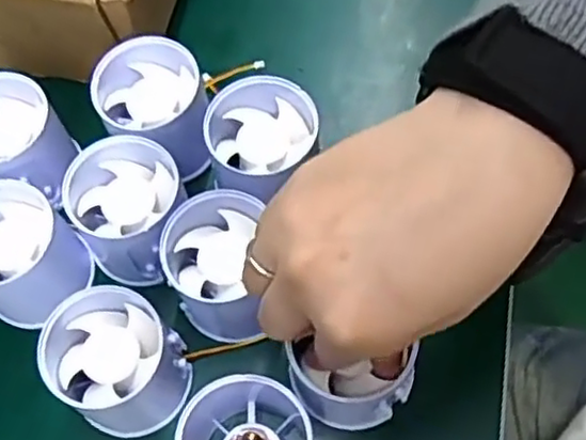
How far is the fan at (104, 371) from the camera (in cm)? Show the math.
Edge pixels: (53, 311), (180, 411)
Real size ≈ 7.0 cm
Size in pixels = sqrt((180 - 53)^2 + (411 - 311)^2) = 162 px
Focal length ≈ 710 px
Distance = focal length * real size / size in pixels = 710 * 7.0 / 162 = 30.7 cm
